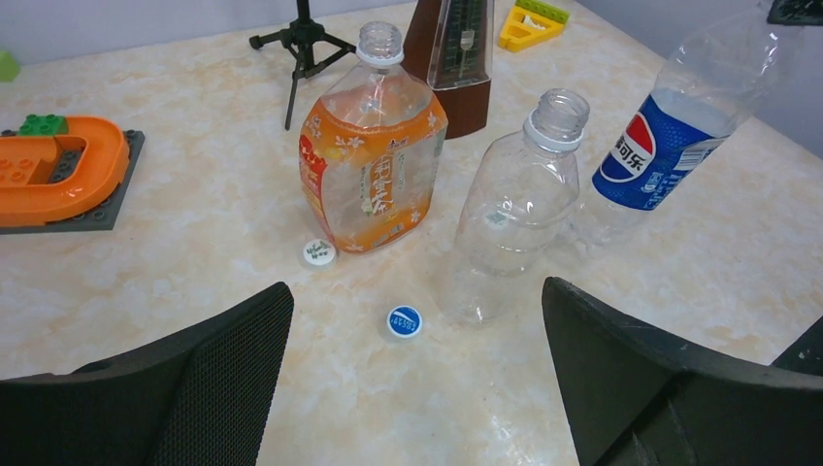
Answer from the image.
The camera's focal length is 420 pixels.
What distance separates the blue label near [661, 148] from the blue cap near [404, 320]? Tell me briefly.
It comes to 22.8 centimetres.
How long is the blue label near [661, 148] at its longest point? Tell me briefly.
About 7.4 centimetres, I think.
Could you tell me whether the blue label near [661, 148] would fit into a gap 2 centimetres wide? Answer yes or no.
No
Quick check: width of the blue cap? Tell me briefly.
Around 2.8 centimetres, I'd say.
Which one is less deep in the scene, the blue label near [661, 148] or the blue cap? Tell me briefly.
Looks like the blue label.
